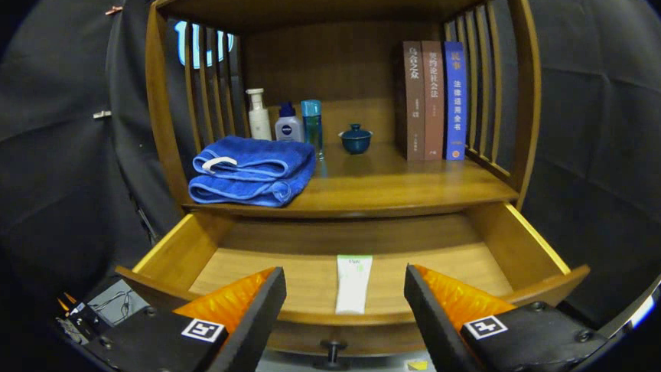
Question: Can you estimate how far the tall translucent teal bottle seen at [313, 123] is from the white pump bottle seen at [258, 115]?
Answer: About 12.3 cm apart.

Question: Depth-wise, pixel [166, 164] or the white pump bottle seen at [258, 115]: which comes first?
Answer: Pixel [166, 164] is nearer.

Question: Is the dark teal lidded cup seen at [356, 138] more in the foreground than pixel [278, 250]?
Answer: No.

